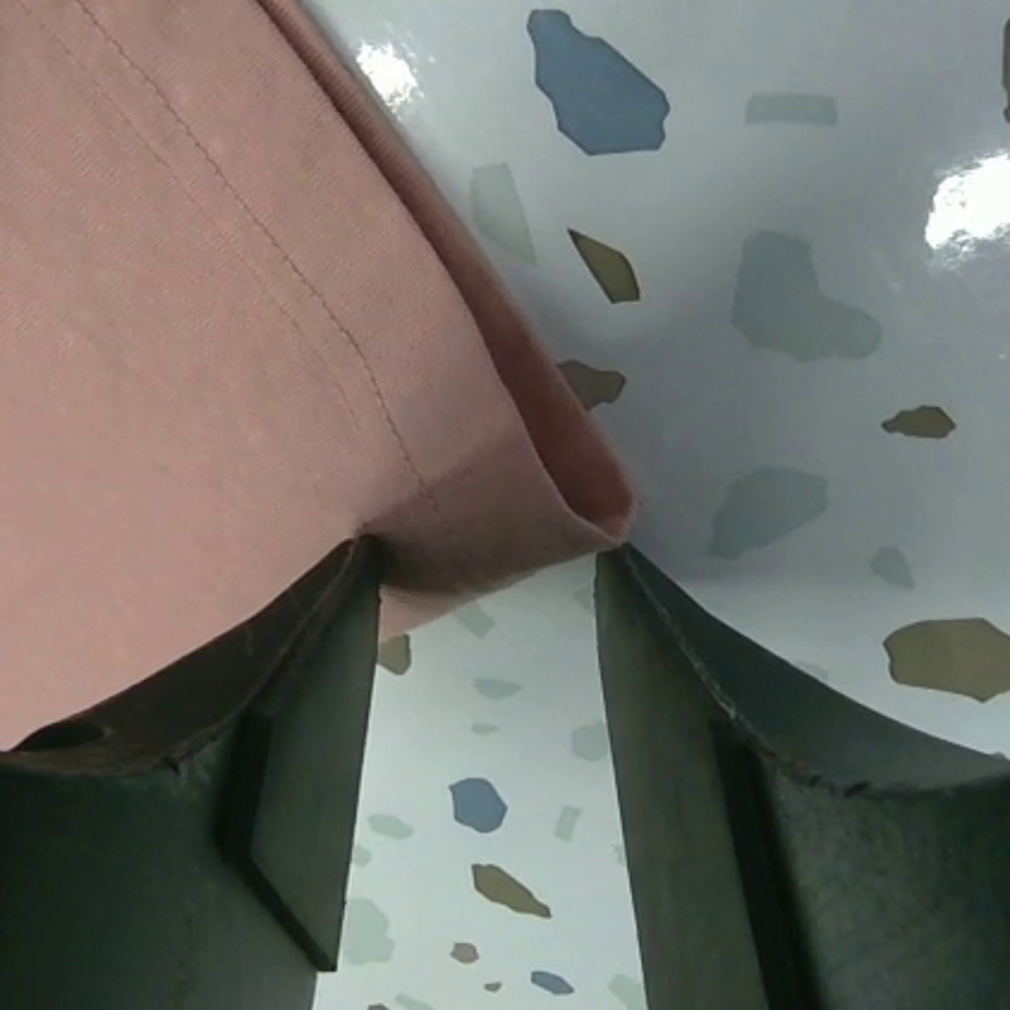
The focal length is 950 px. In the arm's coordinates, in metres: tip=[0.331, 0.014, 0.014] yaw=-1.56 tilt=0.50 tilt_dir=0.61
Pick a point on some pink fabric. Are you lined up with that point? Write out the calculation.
Pink fabric: pixel (104, 317)
Where the gripper would land: (484, 563)
Offset right in the picture ≈ -0.064 m
Offset up in the picture ≈ 0.036 m
Picture right, in the arm's axes = (cos(yaw), sin(yaw)) = (cos(-1.56), sin(-1.56)) = (0.011, -1.000)
Picture up, in the arm's axes = (-sin(yaw), cos(yaw)) = (1.000, 0.011)
Move = offset right · picture right + offset up · picture up = -0.064 · (0.011, -1.000) + 0.036 · (1.000, 0.011) = (0.035, 0.064) m
Target = tip + move = (0.331, 0.014) + (0.035, 0.064) = (0.366, 0.078) m
Length of the move = √(0.035² + 0.064²) = 0.073 m
Lined up (within 0.02 m)? 0.073 ≥ 0.02, so no
